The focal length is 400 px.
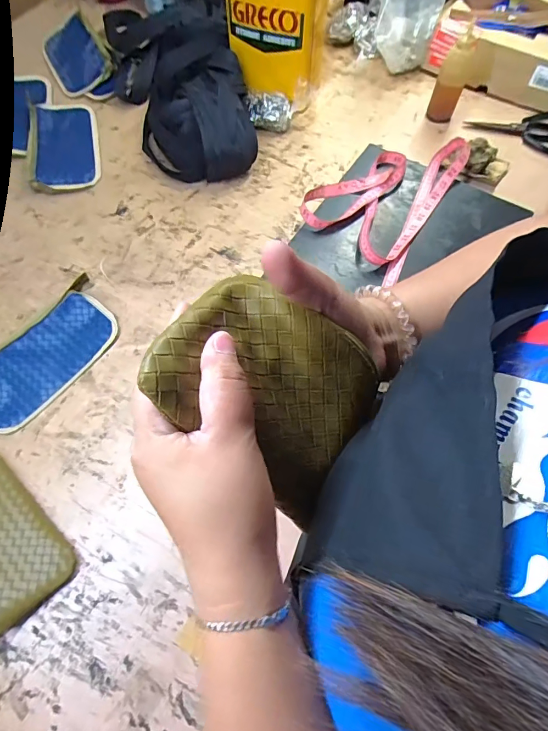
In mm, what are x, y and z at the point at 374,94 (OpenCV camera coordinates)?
(195, -530, 800)

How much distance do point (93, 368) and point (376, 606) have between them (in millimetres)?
517

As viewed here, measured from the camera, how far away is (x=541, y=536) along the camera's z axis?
0.505ft

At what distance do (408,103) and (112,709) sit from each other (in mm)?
1050

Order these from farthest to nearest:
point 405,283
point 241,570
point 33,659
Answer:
point 33,659
point 405,283
point 241,570

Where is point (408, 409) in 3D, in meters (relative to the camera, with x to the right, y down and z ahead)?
(0.076, 0.025, 0.228)

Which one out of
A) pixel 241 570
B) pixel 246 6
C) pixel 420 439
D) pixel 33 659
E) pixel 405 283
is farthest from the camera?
pixel 246 6

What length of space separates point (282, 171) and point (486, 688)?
29.13 inches

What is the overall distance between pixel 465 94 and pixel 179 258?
627 millimetres

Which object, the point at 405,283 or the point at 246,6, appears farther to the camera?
the point at 246,6

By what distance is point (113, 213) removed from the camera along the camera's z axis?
0.676 m

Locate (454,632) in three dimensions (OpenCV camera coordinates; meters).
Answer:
(0.063, 0.094, 0.140)

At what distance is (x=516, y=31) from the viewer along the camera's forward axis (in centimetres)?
74.9

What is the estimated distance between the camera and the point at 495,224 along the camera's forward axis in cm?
64.3

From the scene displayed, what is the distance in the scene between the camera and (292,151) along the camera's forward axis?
0.733 metres

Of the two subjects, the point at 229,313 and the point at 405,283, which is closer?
the point at 229,313

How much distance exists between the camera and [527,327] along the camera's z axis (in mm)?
218

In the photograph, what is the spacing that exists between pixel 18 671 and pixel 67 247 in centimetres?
58.2

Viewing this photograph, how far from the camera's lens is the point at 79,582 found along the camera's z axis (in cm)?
46.4

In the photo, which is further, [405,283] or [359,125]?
[359,125]

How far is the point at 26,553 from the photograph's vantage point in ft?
1.487

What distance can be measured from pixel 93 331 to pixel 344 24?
31.21 inches

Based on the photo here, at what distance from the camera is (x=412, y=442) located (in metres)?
0.209
